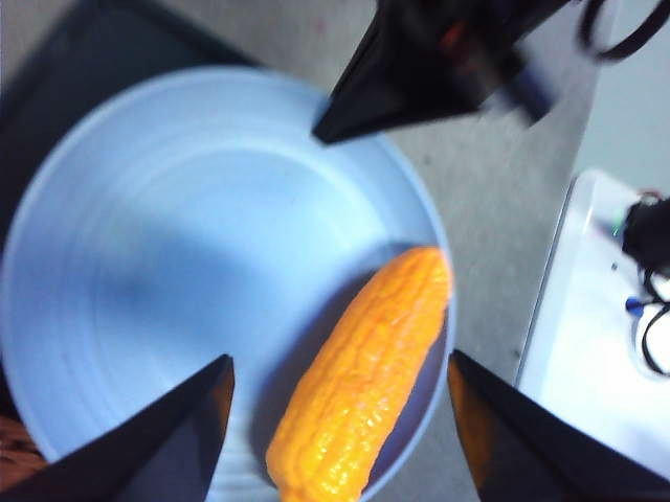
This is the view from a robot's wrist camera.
The point at x=139, y=174 is how far from the camera in metres?

about 0.238 m

Find a plate and give the pixel. Not visible? Then just say None.

x=188, y=261

In three-dimensional space, how far apart are the point at x=310, y=197 and the point at x=49, y=457 in metres?

about 0.172 m

